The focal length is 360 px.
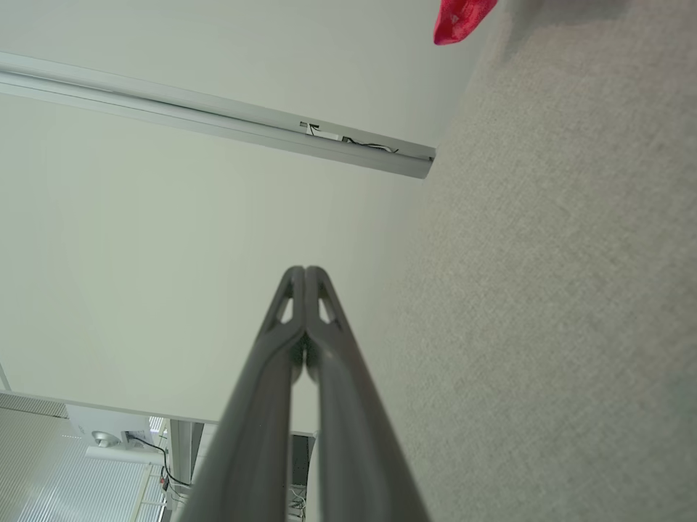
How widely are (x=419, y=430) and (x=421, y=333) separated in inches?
3.15

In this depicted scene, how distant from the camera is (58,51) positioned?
53.0 cm

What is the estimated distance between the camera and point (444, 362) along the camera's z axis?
28.1 cm

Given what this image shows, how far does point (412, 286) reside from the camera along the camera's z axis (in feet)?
1.224

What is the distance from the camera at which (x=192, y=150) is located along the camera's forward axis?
652 millimetres

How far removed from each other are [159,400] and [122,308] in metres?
0.423

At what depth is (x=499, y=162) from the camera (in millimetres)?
266

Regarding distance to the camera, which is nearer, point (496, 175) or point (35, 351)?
point (496, 175)

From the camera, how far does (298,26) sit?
55.0 centimetres

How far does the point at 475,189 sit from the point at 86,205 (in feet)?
2.556

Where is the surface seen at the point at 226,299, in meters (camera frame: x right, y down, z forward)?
(-0.314, 0.097, 0.878)

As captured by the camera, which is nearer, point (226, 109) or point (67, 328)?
point (226, 109)

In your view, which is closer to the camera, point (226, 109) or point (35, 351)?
point (226, 109)

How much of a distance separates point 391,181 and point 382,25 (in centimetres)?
27.0

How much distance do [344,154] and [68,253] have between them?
68.3 cm

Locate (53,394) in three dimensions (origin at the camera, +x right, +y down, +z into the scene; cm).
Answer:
(-95.9, 43.7, 103.6)

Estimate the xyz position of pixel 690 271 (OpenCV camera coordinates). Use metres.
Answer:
(0.127, 0.004, 0.140)

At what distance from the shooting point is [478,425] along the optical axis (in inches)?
9.19

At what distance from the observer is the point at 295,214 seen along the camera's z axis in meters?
0.750

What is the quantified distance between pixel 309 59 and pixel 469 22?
394 mm

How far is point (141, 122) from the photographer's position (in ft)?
2.003

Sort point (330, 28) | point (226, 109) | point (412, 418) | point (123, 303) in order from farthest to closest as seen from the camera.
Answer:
point (123, 303), point (226, 109), point (330, 28), point (412, 418)

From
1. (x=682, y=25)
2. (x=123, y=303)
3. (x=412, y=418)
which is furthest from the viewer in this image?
(x=123, y=303)
